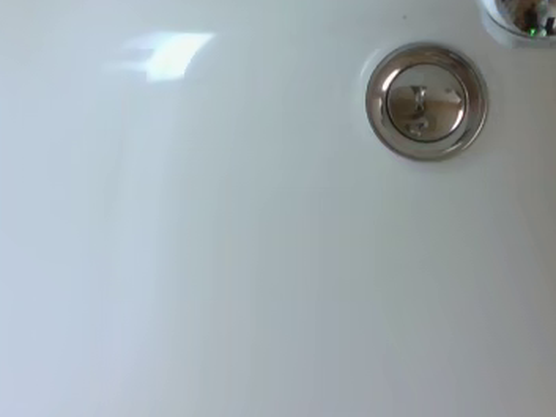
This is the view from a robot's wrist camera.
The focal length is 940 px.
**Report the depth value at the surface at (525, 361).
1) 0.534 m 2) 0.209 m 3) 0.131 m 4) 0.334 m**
4)

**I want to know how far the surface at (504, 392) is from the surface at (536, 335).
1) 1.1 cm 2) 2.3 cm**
2)

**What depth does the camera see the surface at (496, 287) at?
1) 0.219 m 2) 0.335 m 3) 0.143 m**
2)

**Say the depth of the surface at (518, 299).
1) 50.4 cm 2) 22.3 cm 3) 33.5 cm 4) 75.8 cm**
3)

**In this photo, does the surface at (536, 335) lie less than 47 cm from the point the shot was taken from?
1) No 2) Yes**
2)

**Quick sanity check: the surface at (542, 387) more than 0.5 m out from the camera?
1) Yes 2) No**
2)

